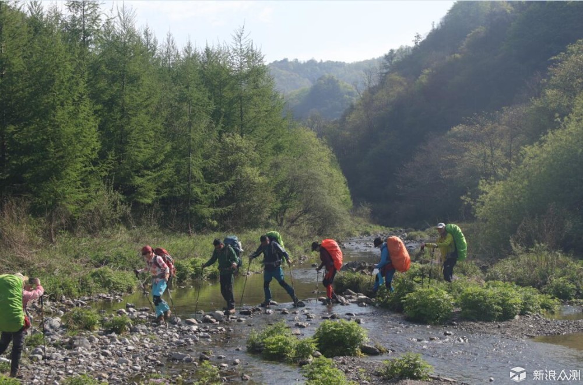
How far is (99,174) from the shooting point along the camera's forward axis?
27.9m

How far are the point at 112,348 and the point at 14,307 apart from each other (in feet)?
9.47

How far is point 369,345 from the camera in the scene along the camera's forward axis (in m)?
12.6

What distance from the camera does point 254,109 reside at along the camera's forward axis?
141ft

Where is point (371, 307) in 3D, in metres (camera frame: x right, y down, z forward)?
(2.50, 3.59, 17.66)

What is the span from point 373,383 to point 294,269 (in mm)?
17874

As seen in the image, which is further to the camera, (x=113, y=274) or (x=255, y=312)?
(x=113, y=274)

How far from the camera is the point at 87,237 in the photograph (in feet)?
81.3

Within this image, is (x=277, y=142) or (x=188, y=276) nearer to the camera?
(x=188, y=276)

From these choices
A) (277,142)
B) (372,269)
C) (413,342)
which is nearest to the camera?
(413,342)

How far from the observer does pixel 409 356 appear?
10.7m

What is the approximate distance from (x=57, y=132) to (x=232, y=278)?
39.1 feet

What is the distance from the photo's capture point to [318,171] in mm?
43031

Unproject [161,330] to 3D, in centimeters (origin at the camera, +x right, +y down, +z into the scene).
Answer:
(-319, 340, 1395)

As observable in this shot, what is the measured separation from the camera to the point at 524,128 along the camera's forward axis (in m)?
44.2

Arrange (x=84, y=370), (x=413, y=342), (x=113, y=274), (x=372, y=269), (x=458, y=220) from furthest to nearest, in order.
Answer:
(x=458, y=220) → (x=372, y=269) → (x=113, y=274) → (x=413, y=342) → (x=84, y=370)

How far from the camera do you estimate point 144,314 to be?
15.9 meters

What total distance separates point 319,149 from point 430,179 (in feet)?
58.5

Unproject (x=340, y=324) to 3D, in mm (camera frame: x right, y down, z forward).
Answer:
(1080, 2929, 12562)

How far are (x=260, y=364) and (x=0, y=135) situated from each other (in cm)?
1710

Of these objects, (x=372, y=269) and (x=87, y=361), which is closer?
(x=87, y=361)

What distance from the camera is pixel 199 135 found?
34594 millimetres

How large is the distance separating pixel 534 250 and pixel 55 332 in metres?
17.6
